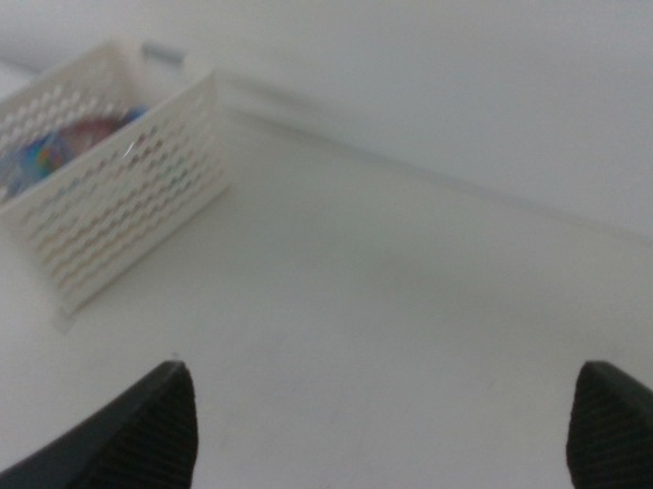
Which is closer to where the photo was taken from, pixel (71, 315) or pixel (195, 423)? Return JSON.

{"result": "pixel (195, 423)"}

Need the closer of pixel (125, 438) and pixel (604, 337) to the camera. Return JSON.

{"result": "pixel (125, 438)"}

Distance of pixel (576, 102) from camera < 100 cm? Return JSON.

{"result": true}

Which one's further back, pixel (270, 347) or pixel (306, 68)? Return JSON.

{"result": "pixel (306, 68)"}

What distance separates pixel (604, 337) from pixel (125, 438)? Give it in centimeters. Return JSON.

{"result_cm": 51.7}

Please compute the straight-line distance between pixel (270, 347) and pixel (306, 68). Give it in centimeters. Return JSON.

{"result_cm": 32.2}

